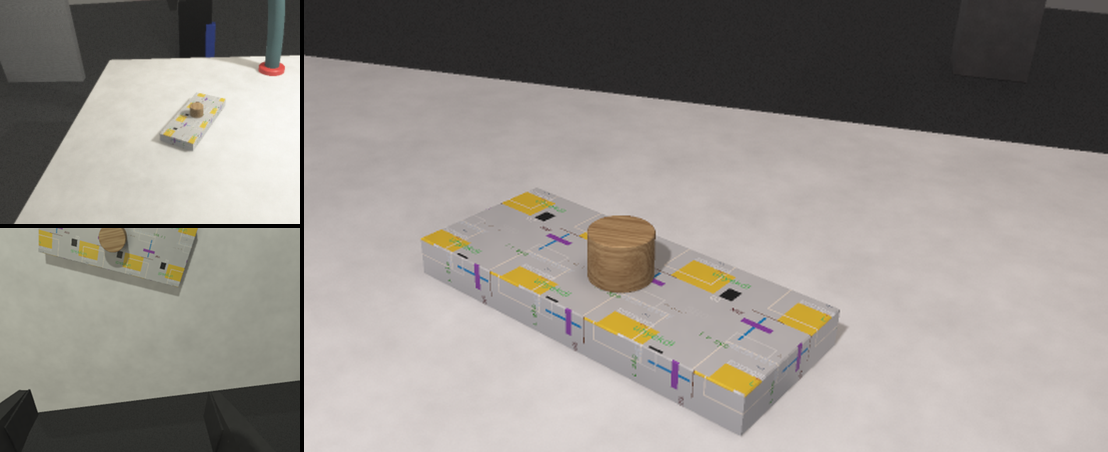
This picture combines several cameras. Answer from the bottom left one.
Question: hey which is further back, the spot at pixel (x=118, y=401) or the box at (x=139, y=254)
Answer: The spot at pixel (x=118, y=401)

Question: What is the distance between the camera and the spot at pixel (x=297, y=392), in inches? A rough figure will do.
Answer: 59 inches

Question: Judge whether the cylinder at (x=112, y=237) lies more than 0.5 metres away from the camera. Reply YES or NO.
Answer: NO

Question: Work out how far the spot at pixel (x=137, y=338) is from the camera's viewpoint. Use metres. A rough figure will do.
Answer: 0.47 metres

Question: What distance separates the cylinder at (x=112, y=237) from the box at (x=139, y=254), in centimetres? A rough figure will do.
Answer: 6 centimetres

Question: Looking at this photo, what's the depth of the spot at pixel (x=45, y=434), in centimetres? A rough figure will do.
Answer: 171 centimetres

